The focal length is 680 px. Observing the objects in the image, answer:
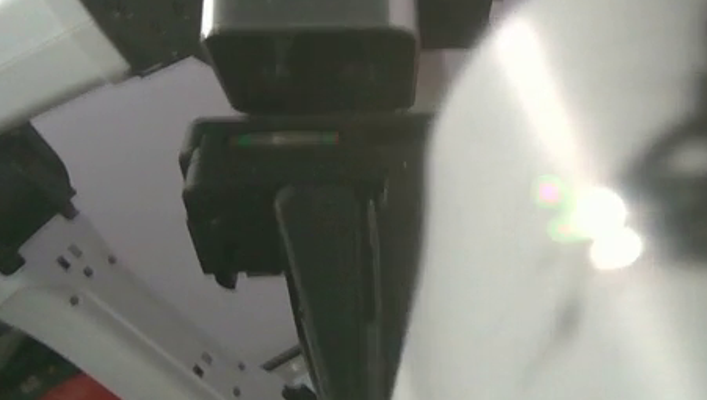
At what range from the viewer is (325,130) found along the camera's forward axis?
0.630ft

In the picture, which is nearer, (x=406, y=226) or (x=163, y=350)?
(x=406, y=226)

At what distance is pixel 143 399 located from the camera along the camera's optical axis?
465mm

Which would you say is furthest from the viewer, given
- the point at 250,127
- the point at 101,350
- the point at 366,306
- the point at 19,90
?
the point at 101,350

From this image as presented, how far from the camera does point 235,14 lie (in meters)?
0.132

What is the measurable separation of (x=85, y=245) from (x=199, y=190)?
299mm

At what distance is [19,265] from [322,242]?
30.3cm

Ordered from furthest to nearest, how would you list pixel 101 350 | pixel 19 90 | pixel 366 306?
pixel 101 350, pixel 19 90, pixel 366 306

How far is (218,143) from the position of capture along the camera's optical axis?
18.8cm

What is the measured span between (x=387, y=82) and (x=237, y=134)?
57mm

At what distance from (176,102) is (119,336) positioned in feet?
1.076

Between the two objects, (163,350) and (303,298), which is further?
(163,350)

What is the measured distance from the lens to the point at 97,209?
0.775 meters

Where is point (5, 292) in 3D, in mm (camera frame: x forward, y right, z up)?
(427, -194, -51)

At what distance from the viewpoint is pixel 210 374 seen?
0.473 m

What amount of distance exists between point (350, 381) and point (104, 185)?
0.647 m

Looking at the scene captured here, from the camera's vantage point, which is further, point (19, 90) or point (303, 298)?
point (19, 90)

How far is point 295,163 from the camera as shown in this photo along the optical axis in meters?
0.182

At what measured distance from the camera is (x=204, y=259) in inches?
8.17

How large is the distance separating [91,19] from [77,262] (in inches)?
8.44

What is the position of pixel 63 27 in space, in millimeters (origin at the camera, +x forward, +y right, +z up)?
(280, -111, 68)

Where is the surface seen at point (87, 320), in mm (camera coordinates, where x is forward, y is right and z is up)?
(441, -155, -70)

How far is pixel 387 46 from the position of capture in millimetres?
135
